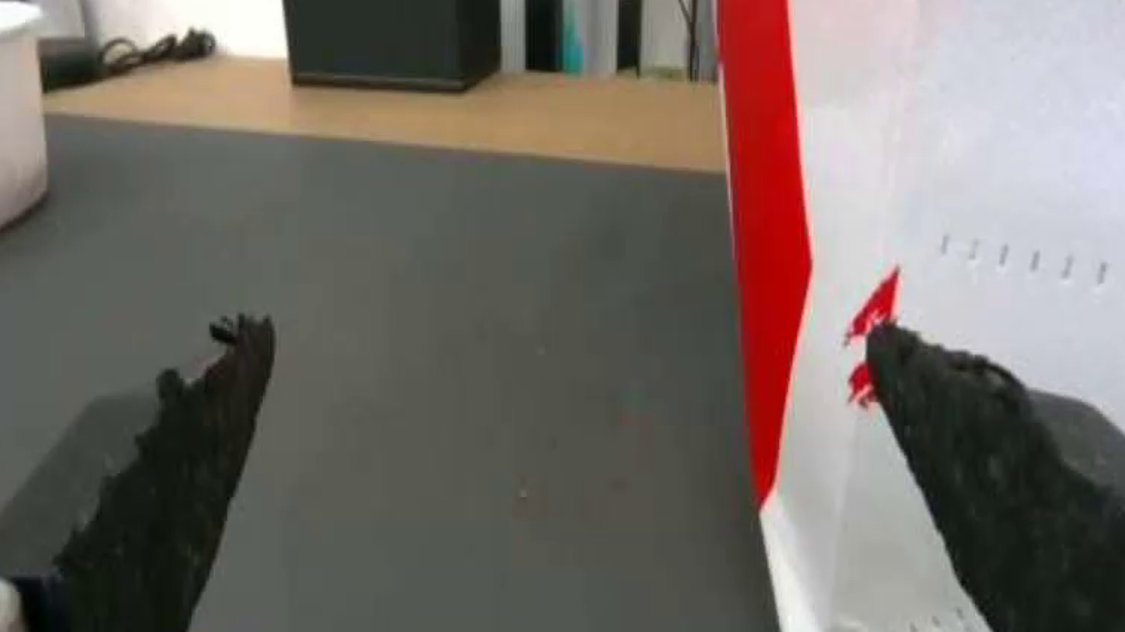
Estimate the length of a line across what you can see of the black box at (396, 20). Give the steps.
Actual size ~ 22.6 cm
Edges: (285, 20), (499, 20)
Size in pixels = 499 - 285 = 214 px
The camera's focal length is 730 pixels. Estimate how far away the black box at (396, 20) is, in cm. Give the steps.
Depth = focal length * actual size / size in pixels = 730 * 22.6 / 214 = 77.1 cm
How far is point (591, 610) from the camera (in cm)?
22.3
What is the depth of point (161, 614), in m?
0.088
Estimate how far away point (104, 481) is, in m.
0.082
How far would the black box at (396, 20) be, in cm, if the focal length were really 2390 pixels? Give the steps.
Depth = focal length * actual size / size in pixels = 2390 * 22.6 / 214 = 252.4 cm
